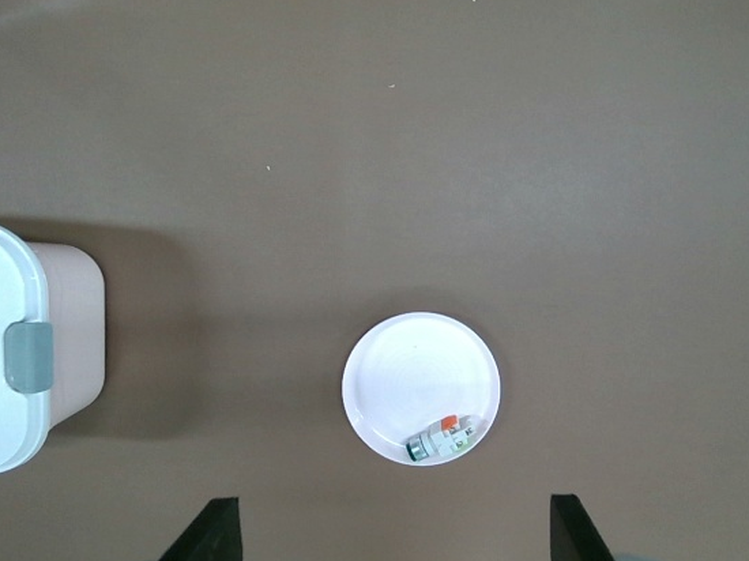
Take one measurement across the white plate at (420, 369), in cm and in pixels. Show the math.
Physical size ≈ 18.5 cm
Opposite edges: (342, 388), (499, 388)
Apparent size = 499 - 342 = 157 px
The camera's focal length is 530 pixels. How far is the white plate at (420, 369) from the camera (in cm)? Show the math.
Distance = focal length * physical size / apparent size = 530 * 18.5 / 157 = 62.5 cm
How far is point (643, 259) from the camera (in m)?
0.611
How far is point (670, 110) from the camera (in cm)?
58.8
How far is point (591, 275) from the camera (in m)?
0.614
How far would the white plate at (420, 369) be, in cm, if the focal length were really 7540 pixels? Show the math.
Distance = focal length * physical size / apparent size = 7540 * 18.5 / 157 = 888.5 cm
